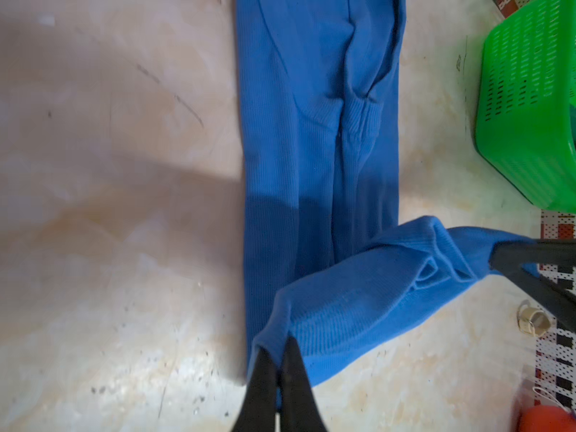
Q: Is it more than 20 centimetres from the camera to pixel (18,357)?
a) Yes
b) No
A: b)
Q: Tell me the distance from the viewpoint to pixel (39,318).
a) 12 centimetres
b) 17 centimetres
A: a)
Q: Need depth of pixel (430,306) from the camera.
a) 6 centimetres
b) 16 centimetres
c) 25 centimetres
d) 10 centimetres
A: b)
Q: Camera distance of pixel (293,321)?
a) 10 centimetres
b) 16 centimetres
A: a)
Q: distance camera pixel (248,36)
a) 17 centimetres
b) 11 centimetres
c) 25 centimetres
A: a)
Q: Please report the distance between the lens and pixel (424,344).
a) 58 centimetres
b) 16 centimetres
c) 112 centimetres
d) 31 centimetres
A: d)
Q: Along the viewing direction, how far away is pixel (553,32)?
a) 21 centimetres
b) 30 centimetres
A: b)
